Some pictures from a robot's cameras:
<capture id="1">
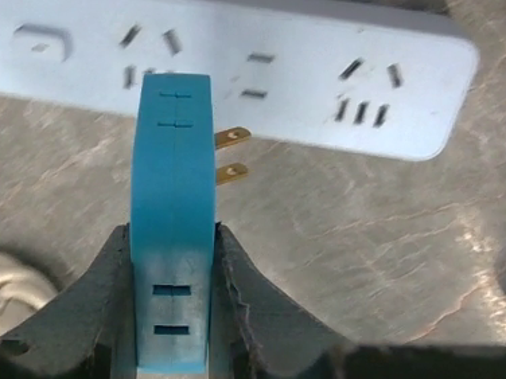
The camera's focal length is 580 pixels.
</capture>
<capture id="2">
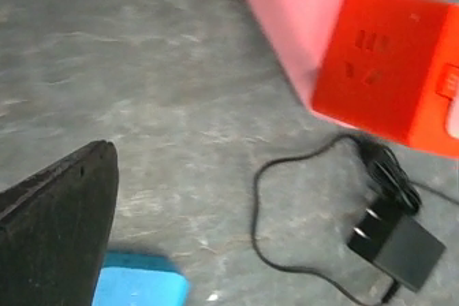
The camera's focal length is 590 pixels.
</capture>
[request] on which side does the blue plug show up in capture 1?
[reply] left
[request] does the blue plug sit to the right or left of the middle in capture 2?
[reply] left
